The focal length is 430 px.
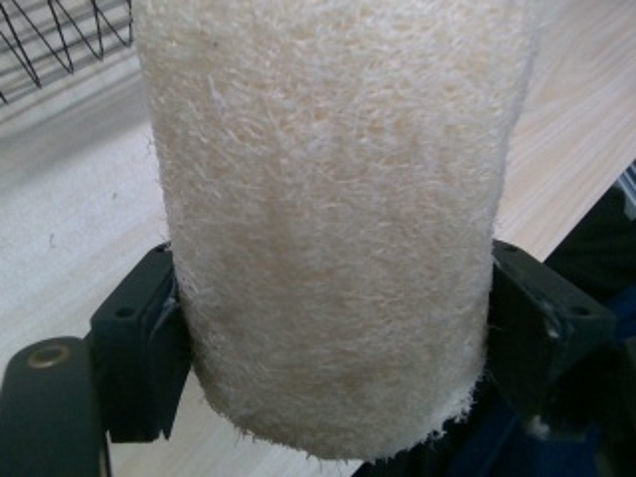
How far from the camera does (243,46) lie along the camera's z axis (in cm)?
4.3

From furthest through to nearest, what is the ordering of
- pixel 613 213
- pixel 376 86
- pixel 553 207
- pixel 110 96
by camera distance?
pixel 613 213 > pixel 553 207 > pixel 110 96 > pixel 376 86

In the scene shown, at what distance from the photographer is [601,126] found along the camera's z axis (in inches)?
11.46

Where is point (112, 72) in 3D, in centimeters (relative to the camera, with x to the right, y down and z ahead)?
(-8.7, -7.1, 17.7)

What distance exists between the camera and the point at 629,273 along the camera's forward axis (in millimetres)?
317

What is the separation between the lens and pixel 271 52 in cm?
4.3

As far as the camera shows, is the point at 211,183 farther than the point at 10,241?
No

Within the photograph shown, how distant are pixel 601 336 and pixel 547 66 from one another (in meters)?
0.264

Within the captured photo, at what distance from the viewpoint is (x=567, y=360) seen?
67mm

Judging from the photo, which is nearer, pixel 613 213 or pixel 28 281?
pixel 28 281

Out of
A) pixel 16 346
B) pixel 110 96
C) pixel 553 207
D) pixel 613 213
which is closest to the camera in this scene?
pixel 16 346

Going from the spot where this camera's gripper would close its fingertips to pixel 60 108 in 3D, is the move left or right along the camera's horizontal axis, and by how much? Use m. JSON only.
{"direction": "left", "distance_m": 0.107}

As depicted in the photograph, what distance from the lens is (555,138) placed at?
274 mm

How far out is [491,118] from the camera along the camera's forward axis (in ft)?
0.163

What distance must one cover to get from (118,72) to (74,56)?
0.018 metres

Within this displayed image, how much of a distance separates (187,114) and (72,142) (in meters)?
0.149

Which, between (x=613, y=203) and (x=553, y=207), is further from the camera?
(x=613, y=203)

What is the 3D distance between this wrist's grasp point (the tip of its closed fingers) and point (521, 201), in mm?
186

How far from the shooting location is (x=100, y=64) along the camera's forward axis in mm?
176

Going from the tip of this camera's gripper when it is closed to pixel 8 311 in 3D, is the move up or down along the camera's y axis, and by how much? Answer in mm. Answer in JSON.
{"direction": "down", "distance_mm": 20}

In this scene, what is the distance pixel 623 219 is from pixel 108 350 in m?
0.377

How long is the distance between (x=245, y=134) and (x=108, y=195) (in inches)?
5.82

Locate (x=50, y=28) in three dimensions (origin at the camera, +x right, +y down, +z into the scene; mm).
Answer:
(-110, -86, 169)

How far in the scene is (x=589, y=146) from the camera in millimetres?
285

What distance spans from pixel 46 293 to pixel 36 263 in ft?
0.040

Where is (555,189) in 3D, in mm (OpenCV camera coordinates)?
(143, -29, 269)

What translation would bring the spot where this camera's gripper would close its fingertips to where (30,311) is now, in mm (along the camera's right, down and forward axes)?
(-111, 20, 42)
